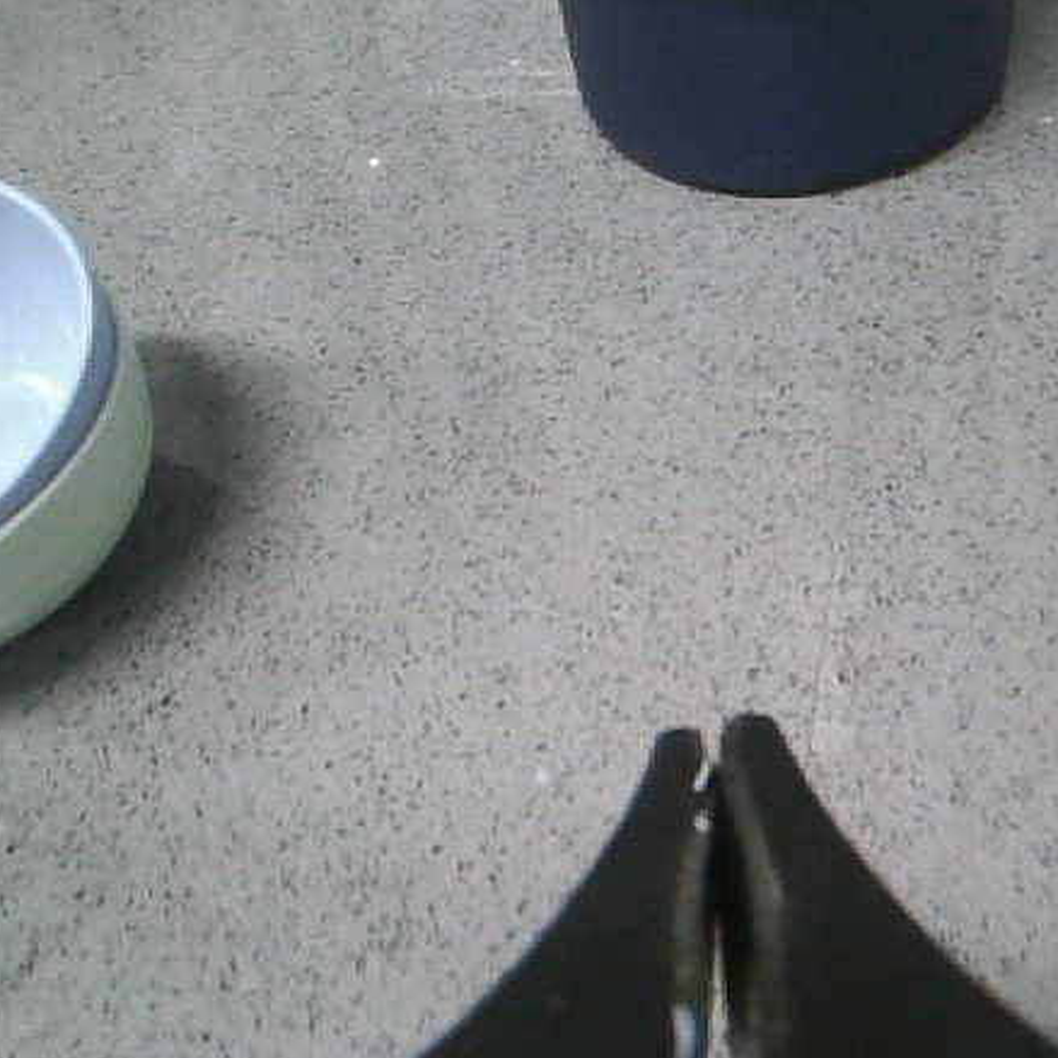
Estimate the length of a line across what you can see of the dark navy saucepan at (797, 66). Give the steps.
Physical span ≈ 14.5 cm
Edges: (576, 66), (1003, 66)
Span in pixels = 1003 - 576 = 427 px
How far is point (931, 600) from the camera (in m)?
0.300
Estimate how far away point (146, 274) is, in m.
0.416
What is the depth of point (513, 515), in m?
0.332
